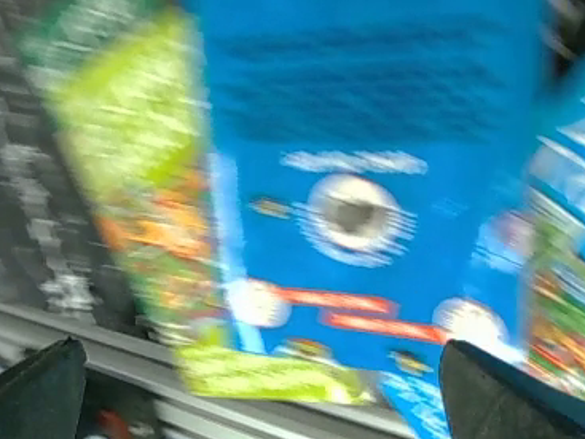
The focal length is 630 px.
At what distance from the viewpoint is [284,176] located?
25.0 cm

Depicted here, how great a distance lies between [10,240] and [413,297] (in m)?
0.418

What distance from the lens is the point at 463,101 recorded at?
0.211 metres

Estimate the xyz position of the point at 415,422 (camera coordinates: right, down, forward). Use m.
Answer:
(0.059, 0.098, 0.298)

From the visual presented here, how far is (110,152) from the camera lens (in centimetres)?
32.8

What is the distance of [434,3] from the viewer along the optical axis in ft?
0.677

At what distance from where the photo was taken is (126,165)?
32.4cm

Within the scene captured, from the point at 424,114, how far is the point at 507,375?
4.73 inches

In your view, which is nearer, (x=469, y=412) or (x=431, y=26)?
(x=469, y=412)

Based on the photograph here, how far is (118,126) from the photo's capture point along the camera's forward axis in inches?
12.43

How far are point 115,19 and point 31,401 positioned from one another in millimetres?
251

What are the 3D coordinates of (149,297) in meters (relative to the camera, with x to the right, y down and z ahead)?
(-0.084, 0.046, 0.361)

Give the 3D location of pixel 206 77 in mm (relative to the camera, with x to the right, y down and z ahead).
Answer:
(-34, -56, 252)

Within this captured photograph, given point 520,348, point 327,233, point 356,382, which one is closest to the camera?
point 520,348

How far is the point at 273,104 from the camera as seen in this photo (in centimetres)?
24.2

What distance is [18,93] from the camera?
17.28 inches

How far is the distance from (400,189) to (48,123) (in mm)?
295

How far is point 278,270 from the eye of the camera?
0.867 feet

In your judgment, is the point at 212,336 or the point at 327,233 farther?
the point at 212,336

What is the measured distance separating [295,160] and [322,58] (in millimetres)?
40

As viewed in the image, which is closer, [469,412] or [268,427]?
[469,412]

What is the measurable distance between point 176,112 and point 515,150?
0.152 metres

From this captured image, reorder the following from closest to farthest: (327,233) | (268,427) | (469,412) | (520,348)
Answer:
(469,412), (520,348), (327,233), (268,427)
